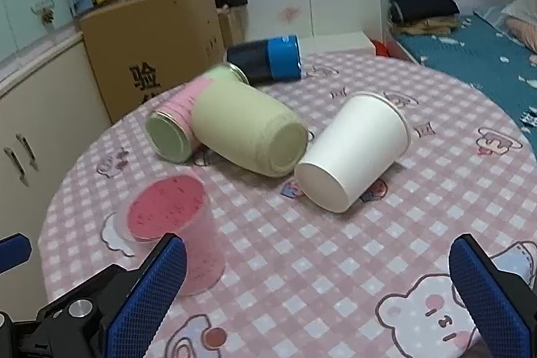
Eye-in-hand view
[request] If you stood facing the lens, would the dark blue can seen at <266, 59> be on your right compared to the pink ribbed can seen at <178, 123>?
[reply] No.
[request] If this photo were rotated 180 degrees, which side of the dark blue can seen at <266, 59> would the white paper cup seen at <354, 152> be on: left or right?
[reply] Left.
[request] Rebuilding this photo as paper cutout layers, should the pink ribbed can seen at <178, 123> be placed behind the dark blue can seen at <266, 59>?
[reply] No.
